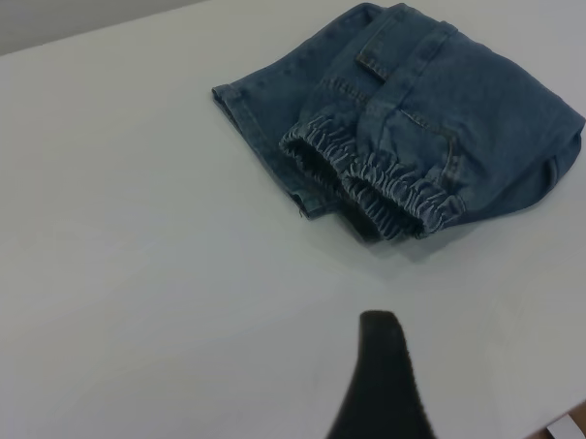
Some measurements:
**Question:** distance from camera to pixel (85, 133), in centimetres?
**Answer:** 58.7 centimetres.

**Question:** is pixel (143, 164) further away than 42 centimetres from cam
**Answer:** yes

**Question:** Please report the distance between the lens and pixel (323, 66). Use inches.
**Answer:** That's 25.0 inches.

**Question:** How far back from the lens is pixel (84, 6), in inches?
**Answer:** Maybe 27.9 inches.

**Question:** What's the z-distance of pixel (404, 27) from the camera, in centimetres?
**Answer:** The camera is 62.9 centimetres from pixel (404, 27).

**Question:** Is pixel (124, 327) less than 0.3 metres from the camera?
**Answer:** no

